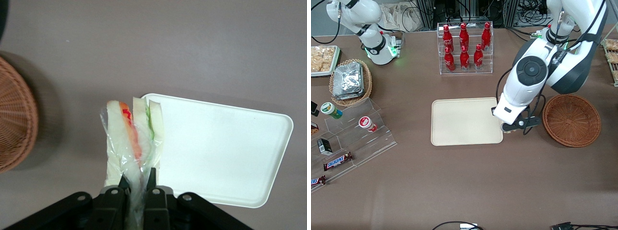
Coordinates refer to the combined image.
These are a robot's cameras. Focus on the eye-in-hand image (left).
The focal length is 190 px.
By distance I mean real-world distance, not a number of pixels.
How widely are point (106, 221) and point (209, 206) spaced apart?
54 millimetres

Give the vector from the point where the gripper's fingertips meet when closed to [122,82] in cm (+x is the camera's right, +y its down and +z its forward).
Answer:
(-6.2, -13.4, 26.6)

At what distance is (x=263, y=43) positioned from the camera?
40.8cm

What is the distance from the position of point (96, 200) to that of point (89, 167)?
40.1 centimetres

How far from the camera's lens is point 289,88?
0.432 m

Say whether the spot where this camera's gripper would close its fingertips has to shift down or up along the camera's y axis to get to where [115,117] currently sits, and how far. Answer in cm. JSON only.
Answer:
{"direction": "up", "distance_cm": 5.3}

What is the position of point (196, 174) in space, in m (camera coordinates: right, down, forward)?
(0.107, 0.149, 0.484)

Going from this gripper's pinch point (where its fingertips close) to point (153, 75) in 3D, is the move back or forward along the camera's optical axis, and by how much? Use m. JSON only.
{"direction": "forward", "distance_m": 0.262}

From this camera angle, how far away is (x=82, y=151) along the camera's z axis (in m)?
0.472

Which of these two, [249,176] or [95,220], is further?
[249,176]

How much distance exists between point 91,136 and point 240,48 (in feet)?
1.322

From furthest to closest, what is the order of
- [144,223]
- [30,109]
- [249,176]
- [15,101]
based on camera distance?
[249,176], [15,101], [30,109], [144,223]

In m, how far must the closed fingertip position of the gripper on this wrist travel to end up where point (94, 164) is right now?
0.355

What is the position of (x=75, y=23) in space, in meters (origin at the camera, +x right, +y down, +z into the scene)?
(-0.172, -0.203, 0.399)

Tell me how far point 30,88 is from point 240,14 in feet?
1.632

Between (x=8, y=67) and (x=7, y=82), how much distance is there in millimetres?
61

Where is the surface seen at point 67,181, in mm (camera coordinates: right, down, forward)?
(-233, 172, 494)

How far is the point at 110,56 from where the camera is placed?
1.365 ft

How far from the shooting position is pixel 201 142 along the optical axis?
463 millimetres

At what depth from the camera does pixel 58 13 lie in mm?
394

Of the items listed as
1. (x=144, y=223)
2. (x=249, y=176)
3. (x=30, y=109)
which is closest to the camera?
(x=144, y=223)

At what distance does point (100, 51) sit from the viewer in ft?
1.356

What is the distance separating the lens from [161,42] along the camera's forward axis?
40.8 centimetres

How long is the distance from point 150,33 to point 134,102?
283 millimetres

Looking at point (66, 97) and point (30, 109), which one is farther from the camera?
point (66, 97)

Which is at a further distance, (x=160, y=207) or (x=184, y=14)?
(x=184, y=14)

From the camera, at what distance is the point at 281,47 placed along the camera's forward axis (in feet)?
1.346
